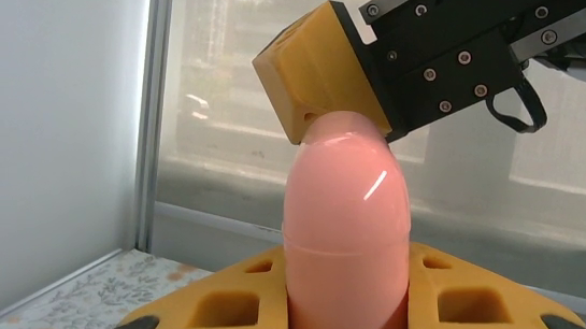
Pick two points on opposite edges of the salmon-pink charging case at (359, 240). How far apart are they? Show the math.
True span ≈ 1.9 cm
Endpoints: (284, 240), (408, 240)
Apparent span = 408 − 284 = 124 px
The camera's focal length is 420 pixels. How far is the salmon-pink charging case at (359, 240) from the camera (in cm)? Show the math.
Depth = focal length × true span / apparent span = 420 × 1.9 / 124 = 6.4 cm
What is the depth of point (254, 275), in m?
0.077
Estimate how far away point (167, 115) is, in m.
0.907
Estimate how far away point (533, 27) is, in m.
0.167
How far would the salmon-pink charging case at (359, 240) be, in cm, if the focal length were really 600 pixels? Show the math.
Depth = focal length × true span / apparent span = 600 × 1.9 / 124 = 9.2 cm
